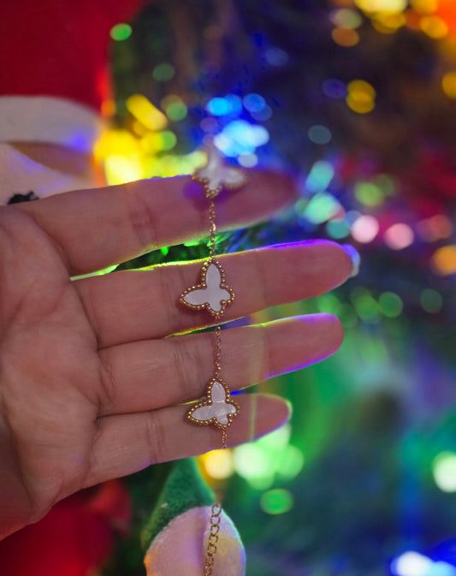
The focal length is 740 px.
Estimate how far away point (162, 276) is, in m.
0.21
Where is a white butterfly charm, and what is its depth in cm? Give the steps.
Location: (210, 290)
Edge pixels: (199, 309), (221, 266)
Apparent span = √((221 - 199)² + (309 - 266)²) = 48 px
Actual span ≈ 1.3 cm
Depth = focal length × actual span / apparent span = 740 × 1.3 / 48 = 20.0 cm
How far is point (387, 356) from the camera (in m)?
0.30
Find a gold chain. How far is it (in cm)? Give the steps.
Location: (217, 372)
Edge pixels: (210, 575), (212, 195)
Apparent span = √((212 - 210)² + (575 - 195)²) = 380 px
Actual span ≈ 10.1 cm
Depth = focal length × actual span / apparent span = 740 × 10.1 / 380 = 19.7 cm
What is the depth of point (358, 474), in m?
0.28
